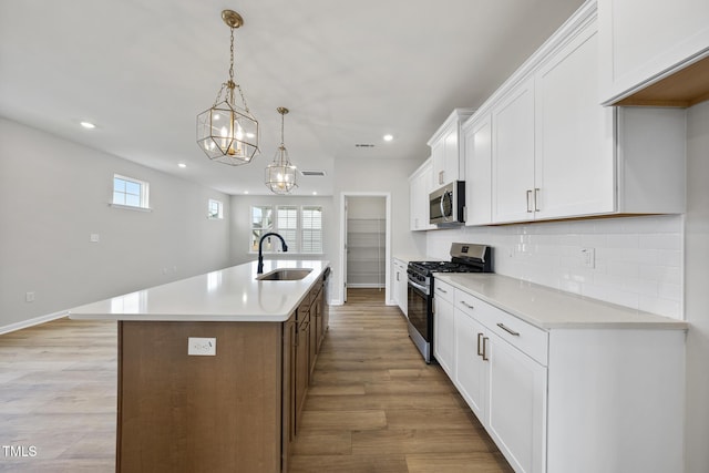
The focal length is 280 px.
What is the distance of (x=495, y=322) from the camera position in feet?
4.98

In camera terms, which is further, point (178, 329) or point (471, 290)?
point (471, 290)

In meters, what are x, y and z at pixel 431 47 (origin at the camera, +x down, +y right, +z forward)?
(-1.42, 0.58, 2.07)

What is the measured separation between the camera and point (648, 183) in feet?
3.76

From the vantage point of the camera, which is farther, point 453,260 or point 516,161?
point 453,260

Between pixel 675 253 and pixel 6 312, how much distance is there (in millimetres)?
6160

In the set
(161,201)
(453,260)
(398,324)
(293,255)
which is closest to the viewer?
(453,260)

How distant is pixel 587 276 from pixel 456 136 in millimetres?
1694

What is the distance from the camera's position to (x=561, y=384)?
1118mm

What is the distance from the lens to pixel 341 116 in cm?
329

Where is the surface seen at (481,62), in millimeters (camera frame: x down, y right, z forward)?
(-1427, 1040, 2262)

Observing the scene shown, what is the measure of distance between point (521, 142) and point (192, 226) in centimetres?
773

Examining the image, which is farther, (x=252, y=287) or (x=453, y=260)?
(x=453, y=260)

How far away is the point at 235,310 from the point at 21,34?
2.69m

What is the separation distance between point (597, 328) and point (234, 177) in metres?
7.10

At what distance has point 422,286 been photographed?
9.07 ft

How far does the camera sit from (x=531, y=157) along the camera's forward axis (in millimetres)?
1722

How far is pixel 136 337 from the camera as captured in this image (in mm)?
1264

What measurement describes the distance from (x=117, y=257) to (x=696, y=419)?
6.85m

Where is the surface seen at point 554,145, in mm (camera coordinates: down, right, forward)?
(-501, 1103, 1521)

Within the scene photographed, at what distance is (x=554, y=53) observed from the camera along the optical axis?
1.50 m

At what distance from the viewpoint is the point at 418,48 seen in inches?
82.1

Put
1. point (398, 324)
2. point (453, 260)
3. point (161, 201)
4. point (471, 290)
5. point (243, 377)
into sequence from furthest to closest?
point (161, 201), point (398, 324), point (453, 260), point (471, 290), point (243, 377)
